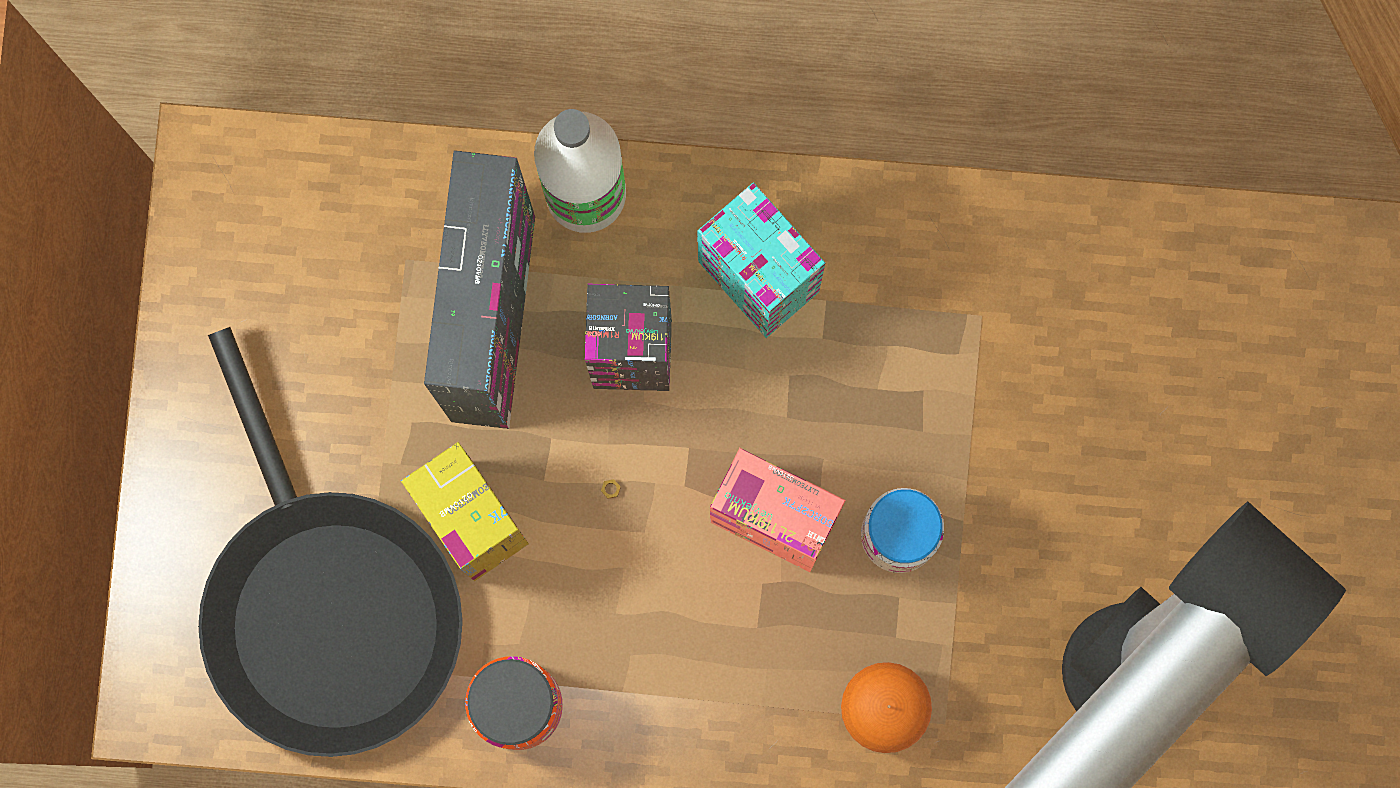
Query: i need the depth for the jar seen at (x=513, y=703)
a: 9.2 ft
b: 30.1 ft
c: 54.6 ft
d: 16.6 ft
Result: a: 9.2 ft
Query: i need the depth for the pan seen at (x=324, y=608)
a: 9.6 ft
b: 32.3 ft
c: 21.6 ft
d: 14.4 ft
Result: a: 9.6 ft
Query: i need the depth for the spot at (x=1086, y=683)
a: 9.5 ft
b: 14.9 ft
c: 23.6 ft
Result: a: 9.5 ft
